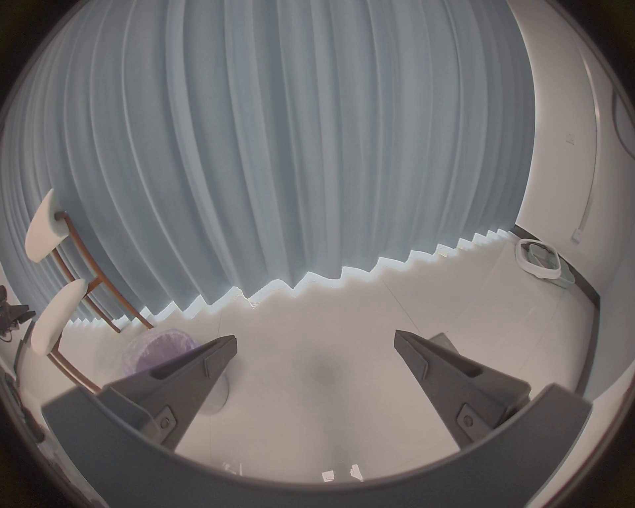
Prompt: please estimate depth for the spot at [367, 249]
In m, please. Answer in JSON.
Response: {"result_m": 0.764}

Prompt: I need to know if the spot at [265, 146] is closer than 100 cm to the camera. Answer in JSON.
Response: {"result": true}

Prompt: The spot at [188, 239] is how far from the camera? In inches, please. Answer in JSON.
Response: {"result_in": 22.2}

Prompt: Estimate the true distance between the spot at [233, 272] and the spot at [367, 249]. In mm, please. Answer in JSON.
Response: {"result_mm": 602}

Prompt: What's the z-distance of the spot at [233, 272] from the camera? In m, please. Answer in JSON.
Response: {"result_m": 0.682}

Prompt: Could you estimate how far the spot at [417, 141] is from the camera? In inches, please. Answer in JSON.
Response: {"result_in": 19.6}

